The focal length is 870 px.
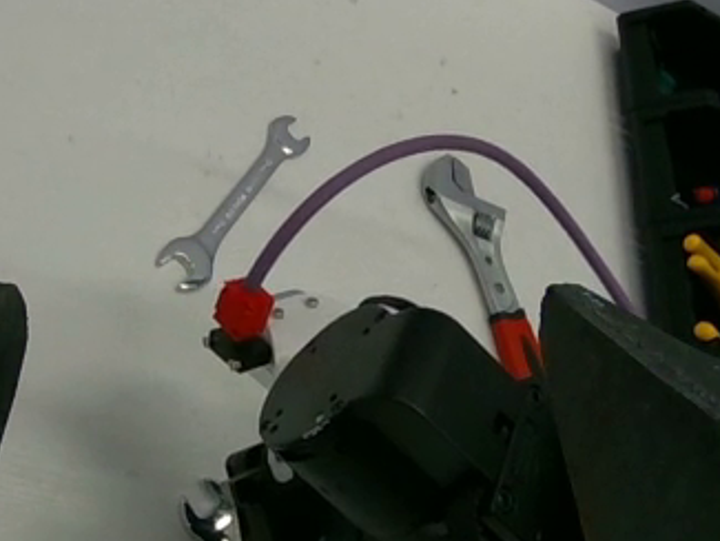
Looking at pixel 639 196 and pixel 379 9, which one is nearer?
pixel 379 9

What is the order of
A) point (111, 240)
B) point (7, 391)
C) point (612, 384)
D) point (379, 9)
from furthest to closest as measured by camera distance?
1. point (379, 9)
2. point (111, 240)
3. point (7, 391)
4. point (612, 384)

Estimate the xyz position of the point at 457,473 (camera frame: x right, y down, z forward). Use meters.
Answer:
(0.027, 0.056, 0.250)

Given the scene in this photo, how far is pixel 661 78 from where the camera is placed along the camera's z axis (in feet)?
2.645

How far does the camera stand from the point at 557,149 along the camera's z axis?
729 millimetres

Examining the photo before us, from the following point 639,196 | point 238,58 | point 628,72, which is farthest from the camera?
point 628,72

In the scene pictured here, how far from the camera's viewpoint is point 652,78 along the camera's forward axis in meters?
0.786

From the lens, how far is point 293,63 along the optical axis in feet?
1.969

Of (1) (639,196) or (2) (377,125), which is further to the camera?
(1) (639,196)

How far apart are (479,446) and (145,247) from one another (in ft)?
0.934

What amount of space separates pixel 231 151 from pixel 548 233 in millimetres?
270

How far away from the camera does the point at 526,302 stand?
2.085 ft

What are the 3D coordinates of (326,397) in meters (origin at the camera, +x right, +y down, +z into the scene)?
(-0.010, 0.037, 0.255)

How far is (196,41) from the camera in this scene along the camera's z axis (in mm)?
559

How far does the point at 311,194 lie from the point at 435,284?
0.106 m

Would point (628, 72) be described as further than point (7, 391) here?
Yes

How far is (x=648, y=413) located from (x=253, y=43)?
0.522m

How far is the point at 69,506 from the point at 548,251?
15.90 inches

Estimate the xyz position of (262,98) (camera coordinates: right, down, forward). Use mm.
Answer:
(-65, -115, 571)

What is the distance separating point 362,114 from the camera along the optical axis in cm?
61.8

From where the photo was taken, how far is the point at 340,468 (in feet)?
0.837

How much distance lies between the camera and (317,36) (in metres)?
0.623

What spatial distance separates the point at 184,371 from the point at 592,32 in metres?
0.565
